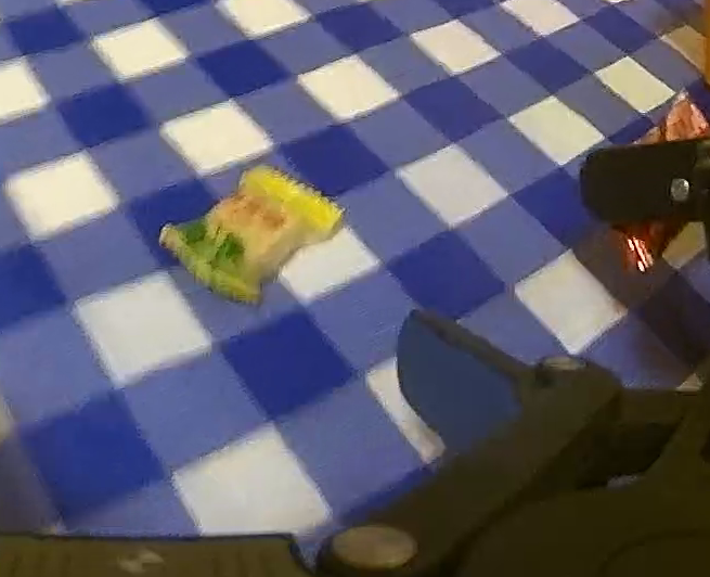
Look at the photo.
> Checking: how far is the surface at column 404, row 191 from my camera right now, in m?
0.254 metres.
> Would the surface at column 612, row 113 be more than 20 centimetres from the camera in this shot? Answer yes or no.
Yes.
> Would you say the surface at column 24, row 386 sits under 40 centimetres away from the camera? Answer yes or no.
Yes.
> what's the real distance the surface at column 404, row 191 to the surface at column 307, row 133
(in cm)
3.9 centimetres.
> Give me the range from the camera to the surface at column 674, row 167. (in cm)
17.2 centimetres.
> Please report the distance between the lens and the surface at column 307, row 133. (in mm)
264 millimetres.
